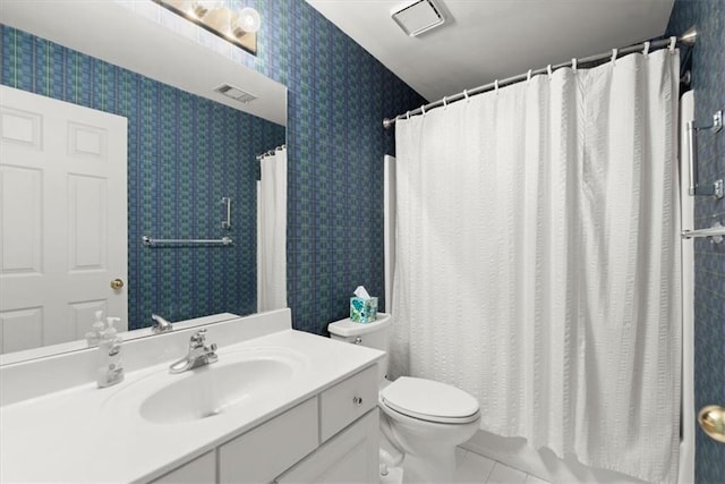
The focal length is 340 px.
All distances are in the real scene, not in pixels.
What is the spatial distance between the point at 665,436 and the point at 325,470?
4.59ft

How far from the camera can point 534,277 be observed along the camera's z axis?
157 cm

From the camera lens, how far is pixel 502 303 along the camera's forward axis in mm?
1665

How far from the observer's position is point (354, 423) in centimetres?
104

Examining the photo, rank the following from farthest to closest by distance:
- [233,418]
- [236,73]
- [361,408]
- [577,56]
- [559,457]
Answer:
[577,56]
[559,457]
[236,73]
[361,408]
[233,418]

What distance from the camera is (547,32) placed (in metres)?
1.76

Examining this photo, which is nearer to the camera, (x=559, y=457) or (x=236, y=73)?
(x=236, y=73)

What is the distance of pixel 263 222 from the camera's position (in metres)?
1.38

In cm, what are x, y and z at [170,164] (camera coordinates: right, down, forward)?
(-63, -25, 111)

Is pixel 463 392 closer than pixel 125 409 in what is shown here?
No

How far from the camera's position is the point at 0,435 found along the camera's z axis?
660mm

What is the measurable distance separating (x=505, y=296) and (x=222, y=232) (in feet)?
4.31

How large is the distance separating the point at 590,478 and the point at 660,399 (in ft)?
1.70

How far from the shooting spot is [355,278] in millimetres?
1911

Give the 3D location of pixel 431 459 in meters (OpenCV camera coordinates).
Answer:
(0.30, 0.95, 1.49)

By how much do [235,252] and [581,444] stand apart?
1689 mm

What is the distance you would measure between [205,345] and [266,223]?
520mm

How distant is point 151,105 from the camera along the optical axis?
1061mm

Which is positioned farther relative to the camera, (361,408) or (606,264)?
(606,264)

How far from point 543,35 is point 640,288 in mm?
1347

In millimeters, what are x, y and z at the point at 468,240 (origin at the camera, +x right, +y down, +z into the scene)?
(557, -6, 1785)

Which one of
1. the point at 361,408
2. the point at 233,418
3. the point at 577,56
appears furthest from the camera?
the point at 577,56

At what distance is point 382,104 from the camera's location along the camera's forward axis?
2123 millimetres
